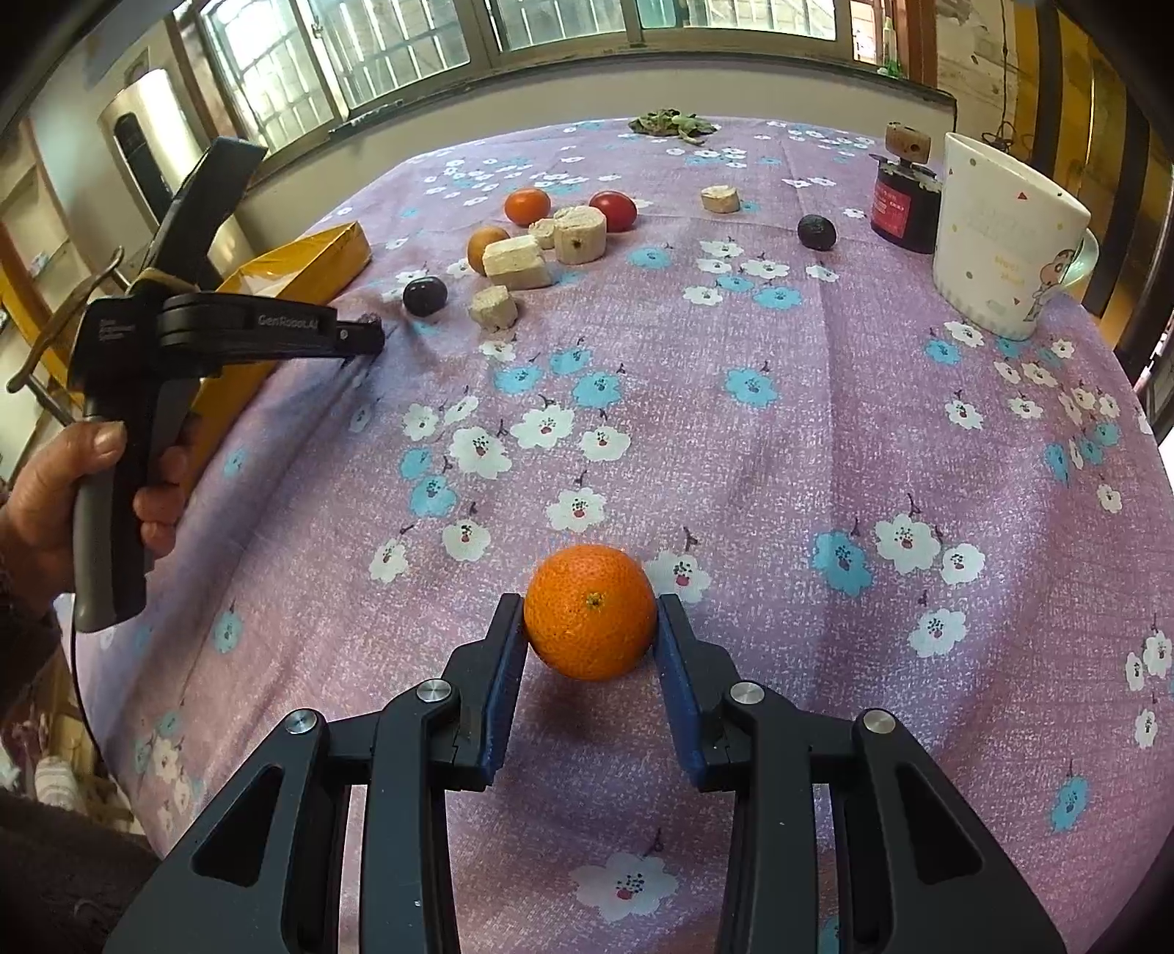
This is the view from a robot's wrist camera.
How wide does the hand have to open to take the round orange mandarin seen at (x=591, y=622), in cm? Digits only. 3.3
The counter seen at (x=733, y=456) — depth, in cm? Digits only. 15.8
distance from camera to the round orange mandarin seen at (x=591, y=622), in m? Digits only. 0.100
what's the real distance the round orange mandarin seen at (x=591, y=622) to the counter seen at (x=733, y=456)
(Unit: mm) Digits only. 89
